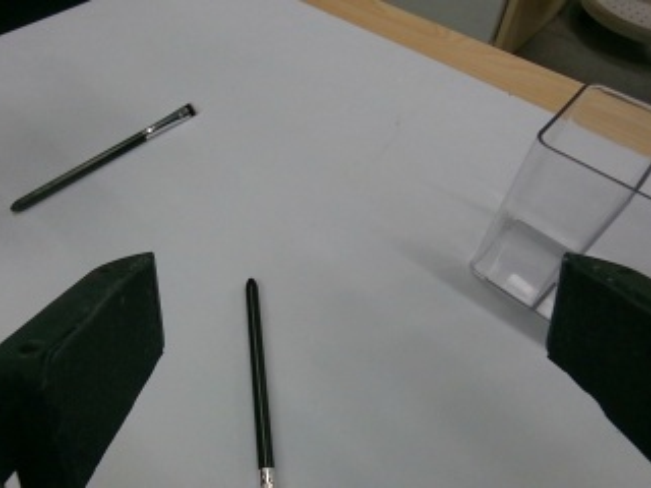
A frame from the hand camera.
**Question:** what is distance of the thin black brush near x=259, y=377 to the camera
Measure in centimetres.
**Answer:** 22.2 centimetres

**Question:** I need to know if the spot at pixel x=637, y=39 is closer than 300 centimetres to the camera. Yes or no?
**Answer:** Yes

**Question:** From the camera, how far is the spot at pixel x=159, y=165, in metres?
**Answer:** 0.314 metres

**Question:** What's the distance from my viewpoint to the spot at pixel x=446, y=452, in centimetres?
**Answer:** 20.7 centimetres

